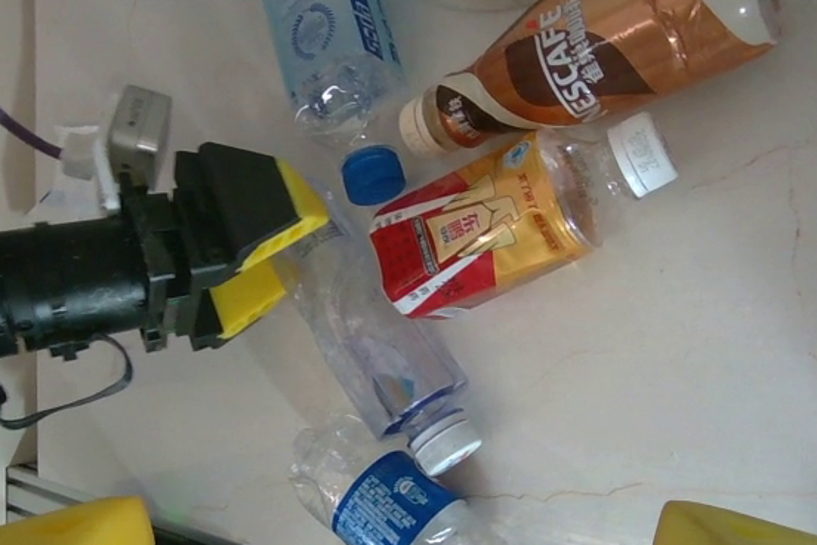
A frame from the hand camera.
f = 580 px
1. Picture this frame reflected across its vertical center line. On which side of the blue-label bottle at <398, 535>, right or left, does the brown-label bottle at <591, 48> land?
left
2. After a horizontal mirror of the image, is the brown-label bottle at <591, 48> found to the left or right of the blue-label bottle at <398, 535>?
left
